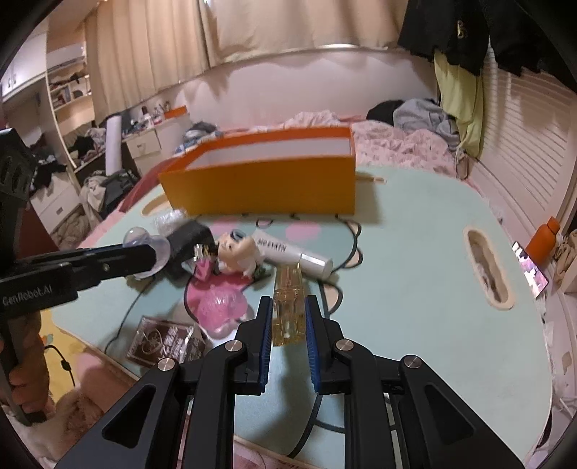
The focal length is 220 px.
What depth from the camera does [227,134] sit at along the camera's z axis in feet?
4.859

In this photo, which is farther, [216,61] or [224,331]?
[216,61]

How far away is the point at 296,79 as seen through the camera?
117.6 centimetres

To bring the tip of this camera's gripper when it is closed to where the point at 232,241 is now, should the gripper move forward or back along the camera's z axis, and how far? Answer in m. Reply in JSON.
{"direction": "forward", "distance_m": 0.043}

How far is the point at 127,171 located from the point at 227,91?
1.047 meters

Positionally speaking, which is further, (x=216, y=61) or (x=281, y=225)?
(x=216, y=61)

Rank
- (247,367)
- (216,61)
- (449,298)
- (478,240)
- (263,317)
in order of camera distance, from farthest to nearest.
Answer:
(216,61) > (478,240) > (449,298) > (263,317) > (247,367)

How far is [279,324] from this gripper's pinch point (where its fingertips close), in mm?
20

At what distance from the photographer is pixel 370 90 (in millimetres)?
1103

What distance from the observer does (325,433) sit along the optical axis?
0.291 ft

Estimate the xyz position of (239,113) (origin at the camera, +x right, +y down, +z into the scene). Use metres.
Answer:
(-0.364, -0.988, 1.429)

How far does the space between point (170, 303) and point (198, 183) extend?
14.0cm

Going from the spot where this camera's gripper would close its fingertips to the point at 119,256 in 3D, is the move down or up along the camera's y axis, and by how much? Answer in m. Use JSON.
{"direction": "up", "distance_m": 0.029}

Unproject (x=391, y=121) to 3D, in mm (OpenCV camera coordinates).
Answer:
(598, -722, 1046)

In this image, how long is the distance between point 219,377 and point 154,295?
0.528 ft

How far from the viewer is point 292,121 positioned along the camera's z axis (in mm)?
1064

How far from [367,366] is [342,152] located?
0.297 m

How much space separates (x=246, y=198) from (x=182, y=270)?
0.349 ft

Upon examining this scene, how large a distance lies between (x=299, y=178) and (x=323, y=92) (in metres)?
1.386

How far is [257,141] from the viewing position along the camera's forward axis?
12.34 inches

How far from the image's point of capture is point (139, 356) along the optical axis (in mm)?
113

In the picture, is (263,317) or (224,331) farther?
(224,331)

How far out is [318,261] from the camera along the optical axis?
0.165m

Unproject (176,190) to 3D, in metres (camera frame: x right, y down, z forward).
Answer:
(-0.142, -0.070, 0.251)

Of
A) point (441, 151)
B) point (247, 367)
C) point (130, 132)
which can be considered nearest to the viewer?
point (247, 367)

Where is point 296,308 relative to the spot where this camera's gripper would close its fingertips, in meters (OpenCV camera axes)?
(0.003, -0.003, -0.015)

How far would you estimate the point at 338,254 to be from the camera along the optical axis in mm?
190
